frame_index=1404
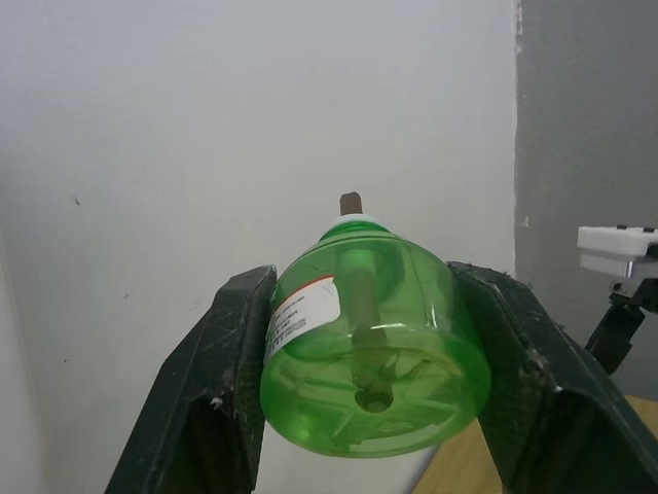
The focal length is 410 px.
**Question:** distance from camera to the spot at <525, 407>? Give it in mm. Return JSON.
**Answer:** {"value_mm": 62}

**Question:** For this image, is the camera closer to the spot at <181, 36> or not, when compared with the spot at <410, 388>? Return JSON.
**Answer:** {"value": false}

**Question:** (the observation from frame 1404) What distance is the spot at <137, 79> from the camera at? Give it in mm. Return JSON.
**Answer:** {"value_mm": 215}

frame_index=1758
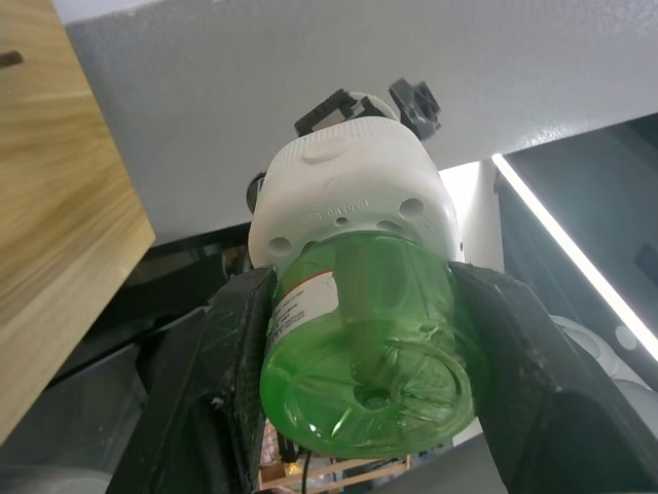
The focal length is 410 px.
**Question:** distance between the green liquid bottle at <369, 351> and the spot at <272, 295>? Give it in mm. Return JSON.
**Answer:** {"value_mm": 28}

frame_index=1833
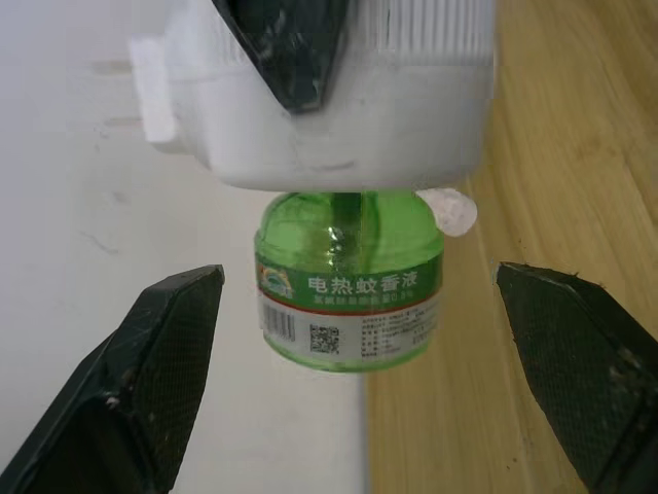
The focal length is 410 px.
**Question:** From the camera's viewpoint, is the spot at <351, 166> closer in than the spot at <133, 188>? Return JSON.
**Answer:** {"value": true}

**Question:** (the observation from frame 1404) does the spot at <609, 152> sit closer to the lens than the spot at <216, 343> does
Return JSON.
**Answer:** {"value": false}

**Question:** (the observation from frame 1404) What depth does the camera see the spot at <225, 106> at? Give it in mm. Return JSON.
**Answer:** {"value_mm": 259}

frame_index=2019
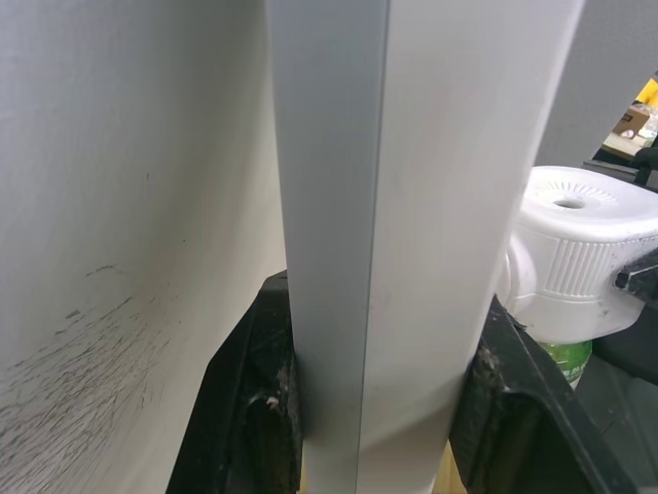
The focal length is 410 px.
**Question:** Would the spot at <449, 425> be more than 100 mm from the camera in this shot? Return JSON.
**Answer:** {"value": false}

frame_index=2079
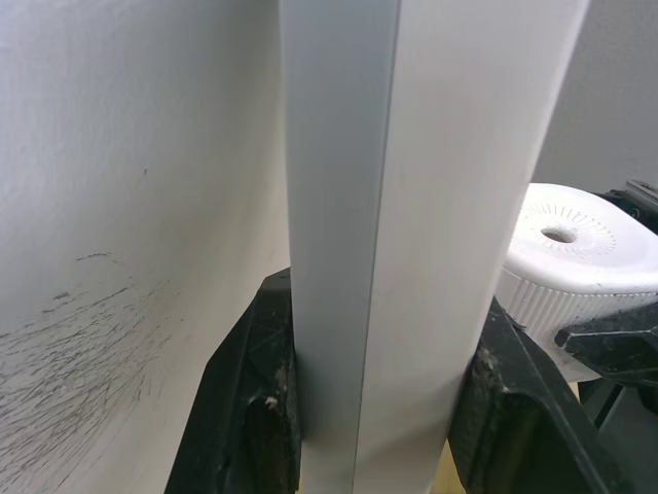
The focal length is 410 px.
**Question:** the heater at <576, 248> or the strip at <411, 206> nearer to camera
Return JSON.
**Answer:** {"value": "strip"}

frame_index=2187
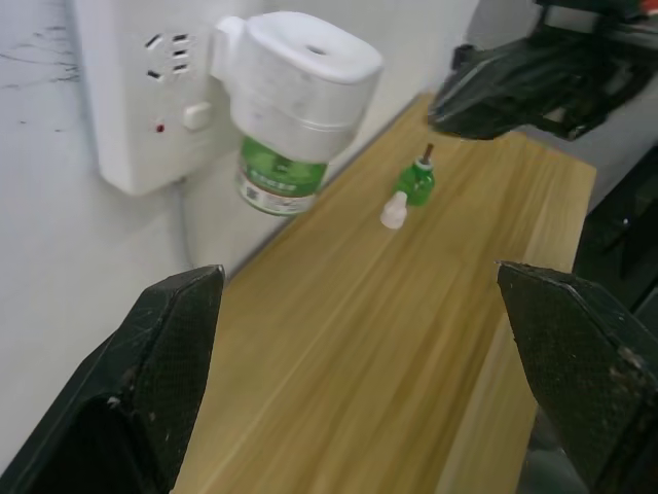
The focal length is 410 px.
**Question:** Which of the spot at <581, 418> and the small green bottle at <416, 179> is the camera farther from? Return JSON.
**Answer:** {"value": "small green bottle at <416, 179>"}

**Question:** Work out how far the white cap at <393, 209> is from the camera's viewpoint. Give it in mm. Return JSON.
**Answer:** {"value_mm": 435}

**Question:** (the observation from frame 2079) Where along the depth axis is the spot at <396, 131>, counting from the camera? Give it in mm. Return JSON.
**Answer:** {"value_mm": 47}

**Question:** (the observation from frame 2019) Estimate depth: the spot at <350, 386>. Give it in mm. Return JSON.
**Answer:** {"value_mm": 63}

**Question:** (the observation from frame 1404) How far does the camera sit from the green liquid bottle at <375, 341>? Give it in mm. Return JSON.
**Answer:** {"value_mm": 66}

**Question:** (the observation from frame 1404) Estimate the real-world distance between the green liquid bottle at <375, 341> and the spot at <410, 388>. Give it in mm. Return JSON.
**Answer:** {"value_mm": 14}

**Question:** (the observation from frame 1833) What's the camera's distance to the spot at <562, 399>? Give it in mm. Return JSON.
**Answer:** {"value_mm": 75}

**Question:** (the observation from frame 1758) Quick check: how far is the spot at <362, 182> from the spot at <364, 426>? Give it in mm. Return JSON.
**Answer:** {"value_mm": 51}

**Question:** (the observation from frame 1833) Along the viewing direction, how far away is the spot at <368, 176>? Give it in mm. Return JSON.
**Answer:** {"value_mm": 65}

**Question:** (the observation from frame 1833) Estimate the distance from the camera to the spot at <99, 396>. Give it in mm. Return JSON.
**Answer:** {"value_mm": 57}

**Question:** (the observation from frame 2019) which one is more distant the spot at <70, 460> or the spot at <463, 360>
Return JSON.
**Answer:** {"value": "spot at <70, 460>"}

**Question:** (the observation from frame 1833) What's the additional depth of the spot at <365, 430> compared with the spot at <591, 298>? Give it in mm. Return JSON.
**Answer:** {"value_mm": 229}

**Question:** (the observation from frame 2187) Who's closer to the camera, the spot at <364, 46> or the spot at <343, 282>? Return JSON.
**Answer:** {"value": "spot at <364, 46>"}

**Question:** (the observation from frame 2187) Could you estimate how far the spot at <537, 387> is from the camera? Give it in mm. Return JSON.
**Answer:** {"value_mm": 86}

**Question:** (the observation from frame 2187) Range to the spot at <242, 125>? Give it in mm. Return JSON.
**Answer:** {"value_mm": 172}

